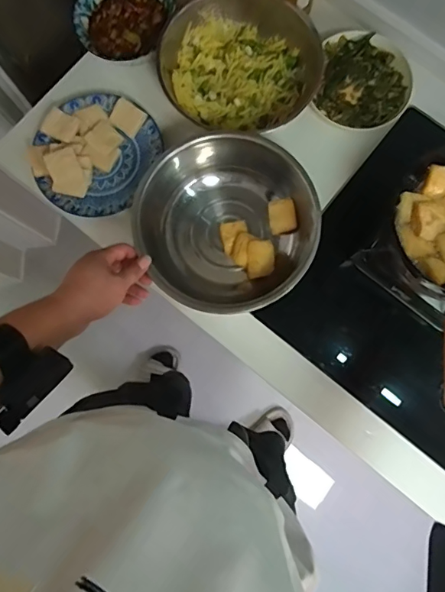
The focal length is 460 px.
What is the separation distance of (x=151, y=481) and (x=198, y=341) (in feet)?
4.587

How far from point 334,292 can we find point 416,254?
0.739 feet

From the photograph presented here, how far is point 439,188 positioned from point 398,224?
7.9cm

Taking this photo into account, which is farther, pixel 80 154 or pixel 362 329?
pixel 362 329

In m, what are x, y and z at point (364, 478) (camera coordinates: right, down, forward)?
(0.476, 0.606, 1.576)

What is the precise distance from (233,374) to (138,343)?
1.216ft

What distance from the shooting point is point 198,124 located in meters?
0.732

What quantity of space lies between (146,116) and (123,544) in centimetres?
62.2

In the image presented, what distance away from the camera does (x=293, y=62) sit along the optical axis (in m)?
0.739

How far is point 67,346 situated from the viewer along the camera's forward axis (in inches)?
65.55

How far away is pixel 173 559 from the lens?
12.09 inches

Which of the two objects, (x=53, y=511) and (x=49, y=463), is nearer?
(x=53, y=511)

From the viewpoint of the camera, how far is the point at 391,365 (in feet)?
2.998

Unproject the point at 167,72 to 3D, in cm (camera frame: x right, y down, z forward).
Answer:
(-8.9, -35.8, 71.1)

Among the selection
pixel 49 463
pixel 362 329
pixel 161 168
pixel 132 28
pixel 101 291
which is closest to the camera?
pixel 49 463

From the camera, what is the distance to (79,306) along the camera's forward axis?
1.767ft

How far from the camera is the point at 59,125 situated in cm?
72.2

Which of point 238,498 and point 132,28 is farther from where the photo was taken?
point 132,28

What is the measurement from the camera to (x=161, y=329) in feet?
5.777

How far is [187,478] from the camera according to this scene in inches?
14.98

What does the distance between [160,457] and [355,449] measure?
466 mm

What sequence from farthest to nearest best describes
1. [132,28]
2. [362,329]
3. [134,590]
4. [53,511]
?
1. [362,329]
2. [132,28]
3. [53,511]
4. [134,590]

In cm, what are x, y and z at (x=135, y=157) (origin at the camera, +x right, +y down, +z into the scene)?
(-14.1, -22.6, 73.6)
